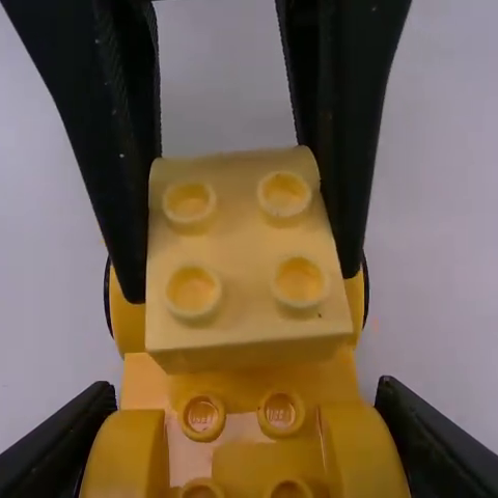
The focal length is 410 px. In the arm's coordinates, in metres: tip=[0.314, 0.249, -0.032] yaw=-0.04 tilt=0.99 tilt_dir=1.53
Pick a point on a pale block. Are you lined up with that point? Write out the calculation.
Pale block: at (245, 249)
Going straight down, the gripper lands at: (243, 402)
Offset right in the picture ≈ 0.001 m
Offset up in the picture ≈ 0.020 m
Picture right, in the arm's axes = (cos(yaw), sin(yaw)) = (cos(-0.04), sin(-0.04)) = (0.999, -0.040)
Picture up, in the arm's axes = (-sin(yaw), cos(yaw)) = (0.040, 0.999)
Move = offset right * picture right + offset up * picture up = 0.001 * (0.999, -0.040) + 0.020 * (0.040, 0.999) = (0.002, 0.020) m
Goal = tip + move = (0.314, 0.249) + (0.002, 0.020) = (0.316, 0.269) m
Length of the move = sqrt(0.002^2 + 0.020^2) = 0.02010 m
Lined up (within 0.02 m)? 0.02010 >= 0.02, so no
